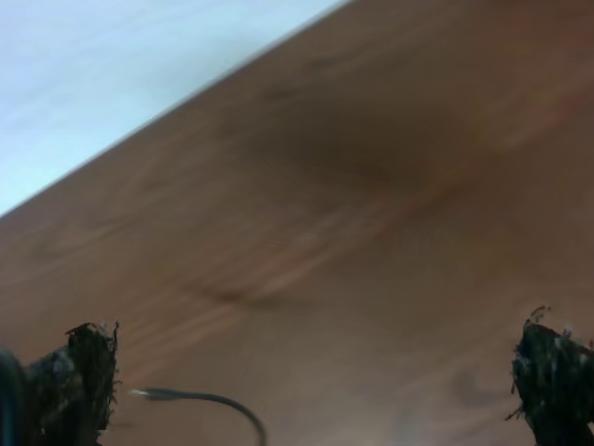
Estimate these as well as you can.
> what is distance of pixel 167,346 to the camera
50.4 centimetres
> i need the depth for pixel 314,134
56.1 centimetres
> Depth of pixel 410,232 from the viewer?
48.5 centimetres
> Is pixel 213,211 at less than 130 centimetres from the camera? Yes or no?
yes
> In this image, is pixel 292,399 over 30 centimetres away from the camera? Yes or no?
yes
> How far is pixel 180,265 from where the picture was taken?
53.8 centimetres
